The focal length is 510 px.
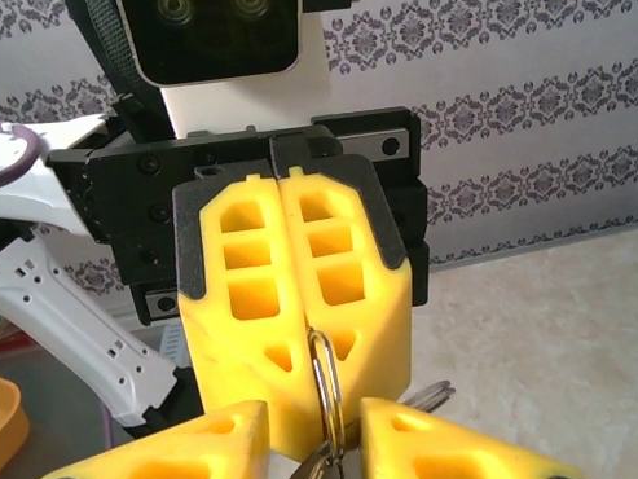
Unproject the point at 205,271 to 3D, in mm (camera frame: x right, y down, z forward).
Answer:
(-25, 7, 110)

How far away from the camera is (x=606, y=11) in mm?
636

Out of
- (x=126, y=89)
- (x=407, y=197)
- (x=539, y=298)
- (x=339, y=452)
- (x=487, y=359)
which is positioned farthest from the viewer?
(x=539, y=298)

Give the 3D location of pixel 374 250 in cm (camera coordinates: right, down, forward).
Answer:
(1.2, 0.2, 11.4)

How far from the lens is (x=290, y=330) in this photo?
10.0 cm

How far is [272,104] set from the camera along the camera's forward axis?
0.556 feet

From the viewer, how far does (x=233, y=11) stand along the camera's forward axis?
0.128m

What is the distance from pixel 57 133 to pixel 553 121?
25.66 inches

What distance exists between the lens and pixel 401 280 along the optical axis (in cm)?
10.9

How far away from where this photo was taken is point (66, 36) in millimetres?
594

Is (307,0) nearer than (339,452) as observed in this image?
No

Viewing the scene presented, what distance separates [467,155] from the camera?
741 mm

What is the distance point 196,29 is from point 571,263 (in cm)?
72.2

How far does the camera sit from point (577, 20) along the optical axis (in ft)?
2.095

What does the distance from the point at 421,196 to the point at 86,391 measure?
0.684 meters

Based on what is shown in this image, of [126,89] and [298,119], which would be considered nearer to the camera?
[298,119]

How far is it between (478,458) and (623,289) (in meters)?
0.714

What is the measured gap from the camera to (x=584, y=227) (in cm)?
84.0

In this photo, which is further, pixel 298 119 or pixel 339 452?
pixel 298 119

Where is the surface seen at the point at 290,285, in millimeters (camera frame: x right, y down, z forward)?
(-6, 10, 107)

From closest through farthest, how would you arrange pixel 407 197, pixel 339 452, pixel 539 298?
pixel 339 452, pixel 407 197, pixel 539 298

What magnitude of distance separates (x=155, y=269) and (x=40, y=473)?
1.971 feet

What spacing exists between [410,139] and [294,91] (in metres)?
0.042
